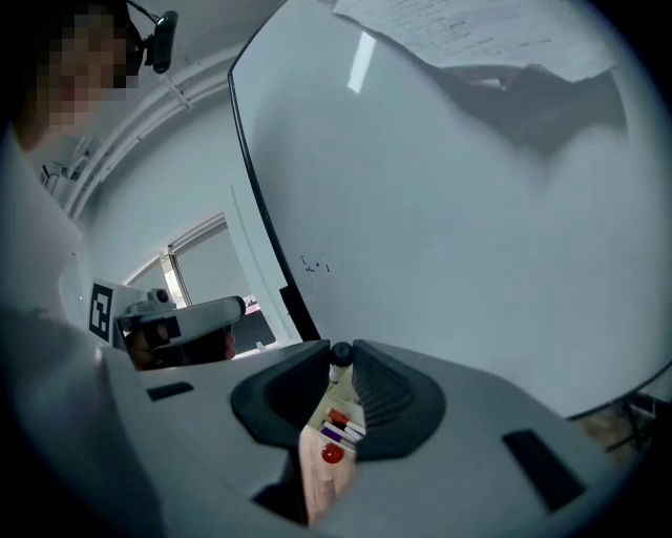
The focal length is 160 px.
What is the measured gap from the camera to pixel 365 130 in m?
0.118

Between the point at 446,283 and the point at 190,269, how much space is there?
64.87 inches

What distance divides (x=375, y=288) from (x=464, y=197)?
116mm

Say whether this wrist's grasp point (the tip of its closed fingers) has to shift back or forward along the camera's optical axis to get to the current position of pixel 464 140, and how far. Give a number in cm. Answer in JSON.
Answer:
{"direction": "back", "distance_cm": 2.6}

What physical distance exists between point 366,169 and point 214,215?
135.3cm

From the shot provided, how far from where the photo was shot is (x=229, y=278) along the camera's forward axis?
1.107m

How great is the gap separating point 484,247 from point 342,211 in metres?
0.131

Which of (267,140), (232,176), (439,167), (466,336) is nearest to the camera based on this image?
(439,167)

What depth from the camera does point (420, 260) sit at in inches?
5.10

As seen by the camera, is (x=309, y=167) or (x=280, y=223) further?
(x=280, y=223)

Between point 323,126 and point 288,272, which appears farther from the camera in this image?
point 288,272

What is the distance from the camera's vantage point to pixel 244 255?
94.7 cm

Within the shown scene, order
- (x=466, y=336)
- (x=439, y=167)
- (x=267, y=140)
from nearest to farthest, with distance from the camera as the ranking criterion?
(x=439, y=167) < (x=466, y=336) < (x=267, y=140)

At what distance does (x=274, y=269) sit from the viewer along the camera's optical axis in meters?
0.972

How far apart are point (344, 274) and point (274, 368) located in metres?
0.132

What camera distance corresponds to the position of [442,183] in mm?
101

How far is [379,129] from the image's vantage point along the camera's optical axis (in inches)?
4.39

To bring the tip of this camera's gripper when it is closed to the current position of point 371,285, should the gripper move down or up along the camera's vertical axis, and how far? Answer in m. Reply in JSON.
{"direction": "up", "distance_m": 0.032}

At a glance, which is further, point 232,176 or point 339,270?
point 232,176

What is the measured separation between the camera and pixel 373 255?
6.07 inches

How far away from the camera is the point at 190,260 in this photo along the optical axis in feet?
3.478

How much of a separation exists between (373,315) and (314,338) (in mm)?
127

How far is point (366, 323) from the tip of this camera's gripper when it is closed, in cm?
9.0

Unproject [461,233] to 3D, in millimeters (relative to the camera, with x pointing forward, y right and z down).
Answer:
(104, 96, -24)

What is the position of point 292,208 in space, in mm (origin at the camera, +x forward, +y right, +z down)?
(197, -60, -74)

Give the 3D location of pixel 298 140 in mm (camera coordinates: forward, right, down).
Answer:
(159, -48, -150)

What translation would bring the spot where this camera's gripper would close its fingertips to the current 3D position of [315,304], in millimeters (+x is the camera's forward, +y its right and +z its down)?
(122, -27, 5)
